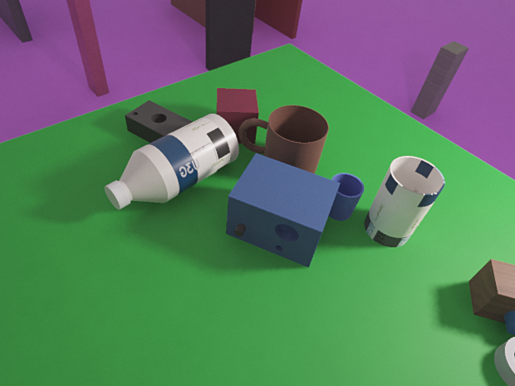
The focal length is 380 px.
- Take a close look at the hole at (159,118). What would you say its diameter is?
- ~2.1 centimetres
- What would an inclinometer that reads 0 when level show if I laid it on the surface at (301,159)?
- ~89 deg
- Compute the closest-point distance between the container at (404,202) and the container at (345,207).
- ~1.5 centimetres
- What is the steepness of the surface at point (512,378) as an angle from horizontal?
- ~89 deg
